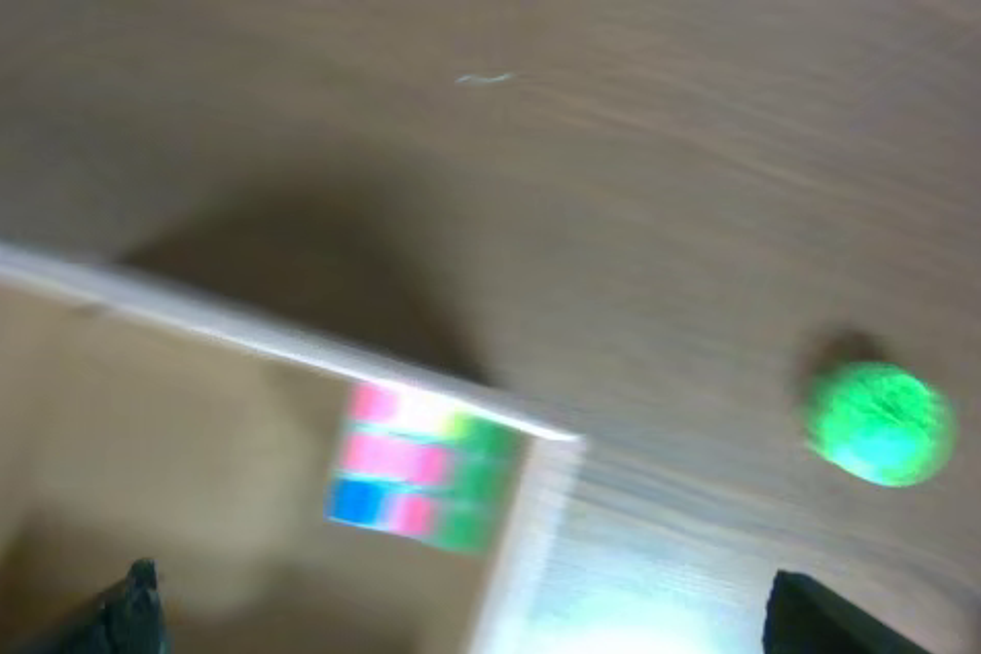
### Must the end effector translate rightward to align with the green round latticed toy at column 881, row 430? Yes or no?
yes

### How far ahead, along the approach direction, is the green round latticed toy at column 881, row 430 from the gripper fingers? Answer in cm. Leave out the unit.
19.7

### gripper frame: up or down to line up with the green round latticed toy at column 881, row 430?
down

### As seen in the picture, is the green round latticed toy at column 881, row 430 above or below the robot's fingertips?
above

